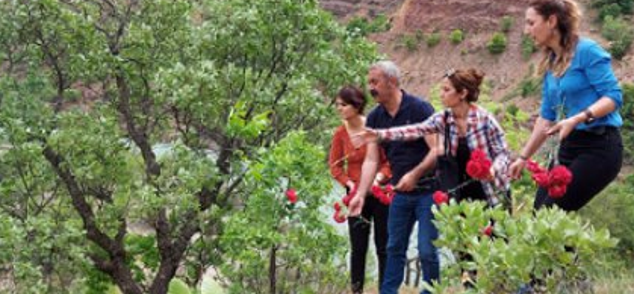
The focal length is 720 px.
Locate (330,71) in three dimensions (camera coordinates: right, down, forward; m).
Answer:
(0.16, -0.85, 8.09)

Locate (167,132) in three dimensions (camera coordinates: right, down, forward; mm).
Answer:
(-1886, -185, 9117)

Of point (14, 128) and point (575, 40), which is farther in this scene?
point (14, 128)

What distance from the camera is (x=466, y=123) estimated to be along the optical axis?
165 inches

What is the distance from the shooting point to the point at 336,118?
26.0ft

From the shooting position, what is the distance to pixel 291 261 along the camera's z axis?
436 centimetres

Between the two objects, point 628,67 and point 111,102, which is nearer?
point 111,102

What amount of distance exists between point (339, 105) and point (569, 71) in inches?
64.8

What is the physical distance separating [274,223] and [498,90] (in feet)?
145

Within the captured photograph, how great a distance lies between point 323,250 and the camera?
4.28 m

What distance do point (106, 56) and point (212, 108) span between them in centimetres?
174

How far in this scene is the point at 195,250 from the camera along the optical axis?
7.08m

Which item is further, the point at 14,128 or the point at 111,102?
the point at 111,102

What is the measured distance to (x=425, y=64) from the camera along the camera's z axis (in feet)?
174

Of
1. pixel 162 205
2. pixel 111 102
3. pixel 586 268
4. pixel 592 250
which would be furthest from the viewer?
pixel 111 102

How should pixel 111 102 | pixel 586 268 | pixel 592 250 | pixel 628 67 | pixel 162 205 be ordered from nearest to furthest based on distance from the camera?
pixel 592 250
pixel 586 268
pixel 162 205
pixel 111 102
pixel 628 67

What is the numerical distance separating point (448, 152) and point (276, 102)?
11.3ft

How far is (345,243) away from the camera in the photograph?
14.7ft

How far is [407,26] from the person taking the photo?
56.7m

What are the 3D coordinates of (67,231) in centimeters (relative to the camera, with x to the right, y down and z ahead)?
(-259, 87, 758)

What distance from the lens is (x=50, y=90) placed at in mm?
8341

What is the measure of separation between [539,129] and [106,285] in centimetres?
709

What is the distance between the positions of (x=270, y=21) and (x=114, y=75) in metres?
2.08
